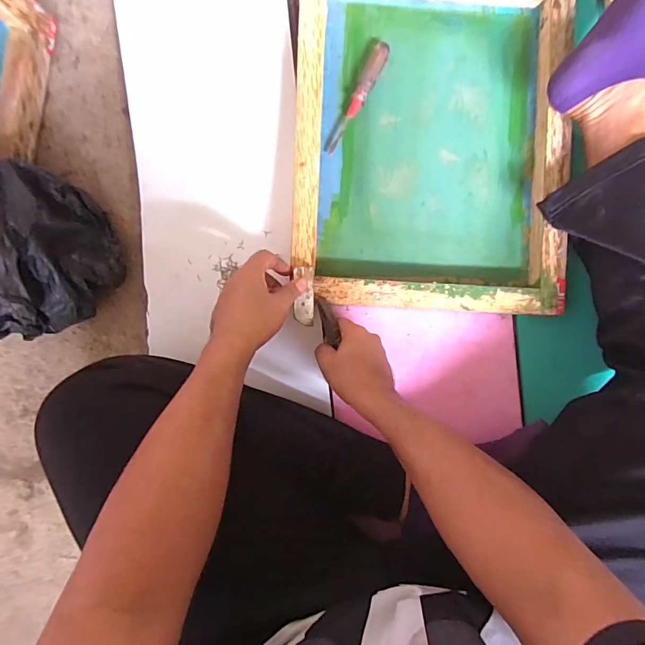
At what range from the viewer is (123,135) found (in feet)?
1.937

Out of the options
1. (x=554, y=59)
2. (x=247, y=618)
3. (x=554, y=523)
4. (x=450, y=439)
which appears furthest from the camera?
(x=554, y=59)

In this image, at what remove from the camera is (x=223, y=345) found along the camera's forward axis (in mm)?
422

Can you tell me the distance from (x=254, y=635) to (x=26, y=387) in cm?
44.5

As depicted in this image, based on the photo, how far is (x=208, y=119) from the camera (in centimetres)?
58.4

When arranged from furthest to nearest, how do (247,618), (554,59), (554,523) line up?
(554,59)
(247,618)
(554,523)

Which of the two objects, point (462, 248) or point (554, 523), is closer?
point (554, 523)

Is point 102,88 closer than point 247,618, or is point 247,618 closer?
point 247,618

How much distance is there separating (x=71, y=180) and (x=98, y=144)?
0.204 feet

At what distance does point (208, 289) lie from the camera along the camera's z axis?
58.0 centimetres

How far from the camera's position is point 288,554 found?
485mm

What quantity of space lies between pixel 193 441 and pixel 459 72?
0.590m

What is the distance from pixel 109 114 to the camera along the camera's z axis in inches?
23.11

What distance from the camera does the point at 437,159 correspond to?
57.7 cm

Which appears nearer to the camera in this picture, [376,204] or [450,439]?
[450,439]

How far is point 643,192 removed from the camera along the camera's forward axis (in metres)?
0.464

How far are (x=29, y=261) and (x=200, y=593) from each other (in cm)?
41.3

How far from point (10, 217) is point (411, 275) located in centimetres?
48.6

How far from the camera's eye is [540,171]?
551mm

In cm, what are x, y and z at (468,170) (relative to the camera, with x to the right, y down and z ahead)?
(21.1, -21.7, 57.5)

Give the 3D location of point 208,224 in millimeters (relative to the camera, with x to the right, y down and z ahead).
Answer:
(-155, -136, 578)

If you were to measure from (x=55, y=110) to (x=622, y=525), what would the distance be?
84.7 centimetres

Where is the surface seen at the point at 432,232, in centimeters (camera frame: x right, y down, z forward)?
(15.8, -12.8, 57.1)
